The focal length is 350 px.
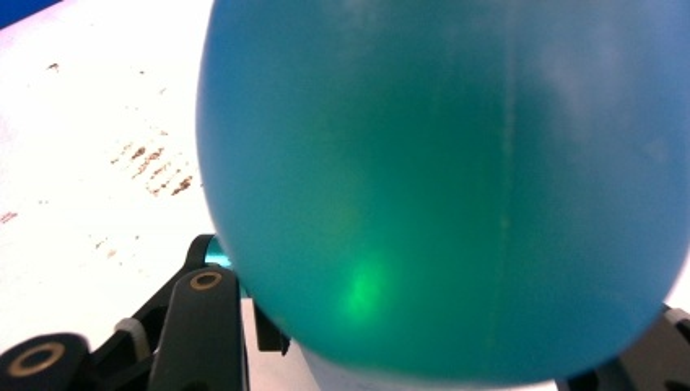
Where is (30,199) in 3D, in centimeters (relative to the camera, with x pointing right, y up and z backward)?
(-19.4, -0.2, -21.7)

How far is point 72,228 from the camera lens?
0.676ft

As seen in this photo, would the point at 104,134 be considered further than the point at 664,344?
Yes

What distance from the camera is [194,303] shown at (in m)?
0.068

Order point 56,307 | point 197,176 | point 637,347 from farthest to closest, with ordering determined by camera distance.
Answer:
point 197,176, point 56,307, point 637,347

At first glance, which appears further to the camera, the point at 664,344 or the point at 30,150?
the point at 30,150

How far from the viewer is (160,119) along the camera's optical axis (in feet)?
0.829

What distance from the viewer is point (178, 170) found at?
0.229 metres

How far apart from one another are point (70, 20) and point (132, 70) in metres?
0.107

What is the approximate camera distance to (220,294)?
0.235ft

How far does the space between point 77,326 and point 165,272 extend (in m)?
0.047

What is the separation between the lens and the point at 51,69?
28.4 cm

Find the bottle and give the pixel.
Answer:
[440,178]

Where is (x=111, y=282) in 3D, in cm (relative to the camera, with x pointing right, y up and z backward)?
(-12.5, -4.6, -18.9)

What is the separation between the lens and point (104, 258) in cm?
19.6

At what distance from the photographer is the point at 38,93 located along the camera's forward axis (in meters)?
0.268

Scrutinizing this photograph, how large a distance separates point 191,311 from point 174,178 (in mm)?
181

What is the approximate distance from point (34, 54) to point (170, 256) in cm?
24.1
